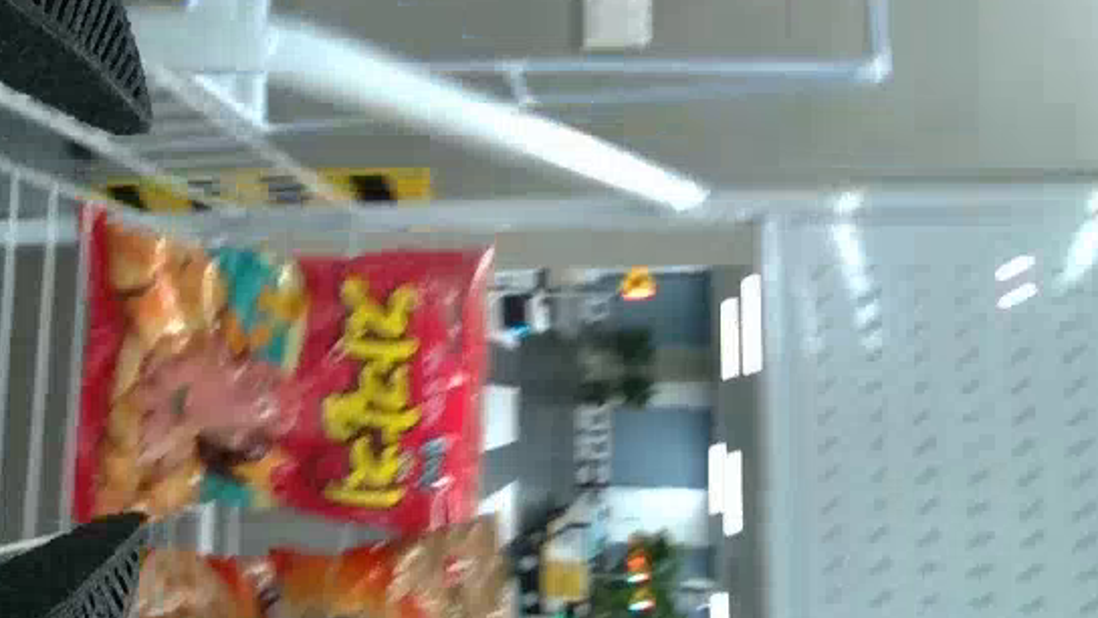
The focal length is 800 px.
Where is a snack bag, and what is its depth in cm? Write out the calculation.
Position in the image: (257, 380)
Edges: (86, 364), (481, 379)
Apparent span = √((481 - 86)² + (379 - 364)²) = 395 px
Actual span ≈ 21.1 cm
Distance = focal length · actual span / apparent span = 800 · 21.1 / 395 = 42.7 cm
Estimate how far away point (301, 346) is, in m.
0.414
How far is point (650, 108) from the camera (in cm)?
147.7
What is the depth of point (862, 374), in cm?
43.3
